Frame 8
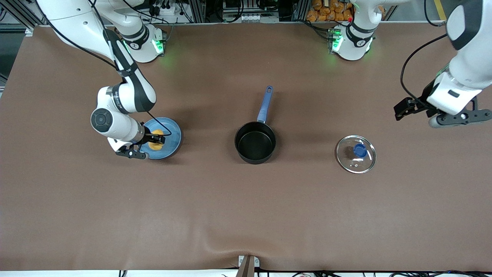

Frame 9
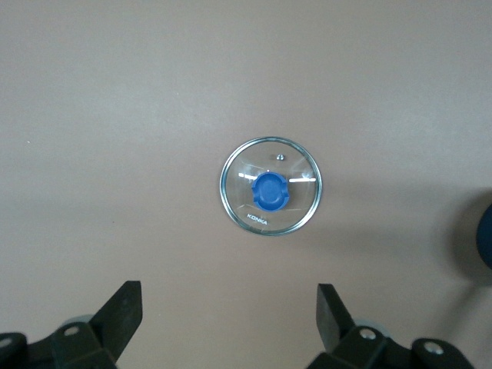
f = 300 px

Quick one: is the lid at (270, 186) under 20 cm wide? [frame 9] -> yes
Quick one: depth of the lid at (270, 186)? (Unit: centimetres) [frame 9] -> 45.5 cm
